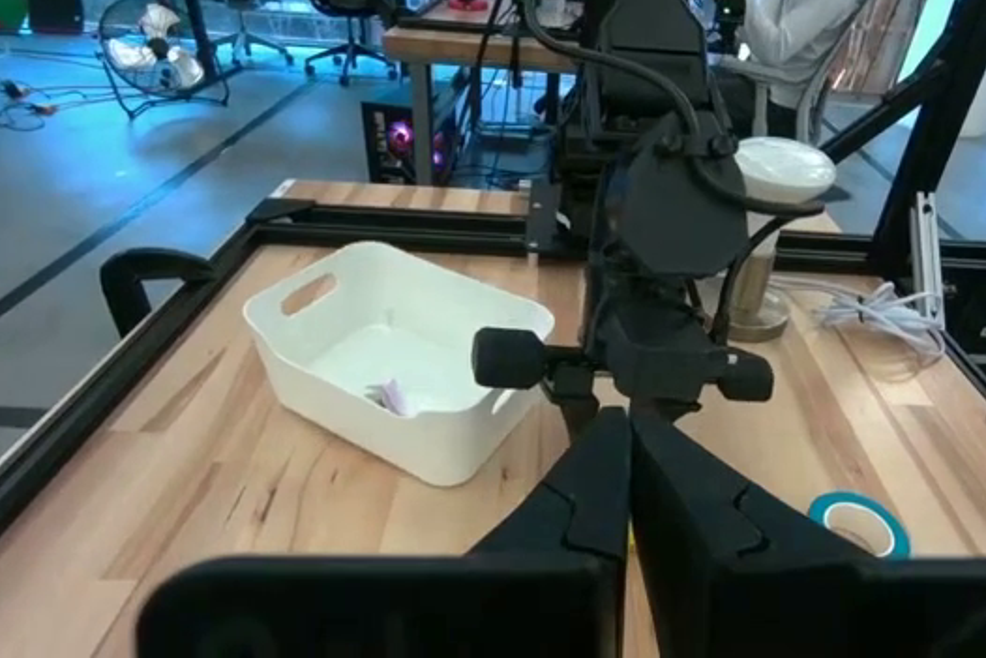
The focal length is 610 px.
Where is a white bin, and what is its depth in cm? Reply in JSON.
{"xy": [396, 319], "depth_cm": 54.4}
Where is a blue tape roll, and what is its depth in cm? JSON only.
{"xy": [835, 499], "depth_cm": 40.3}
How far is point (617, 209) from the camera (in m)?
0.286
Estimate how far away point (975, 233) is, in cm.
275.1
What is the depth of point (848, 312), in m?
0.603
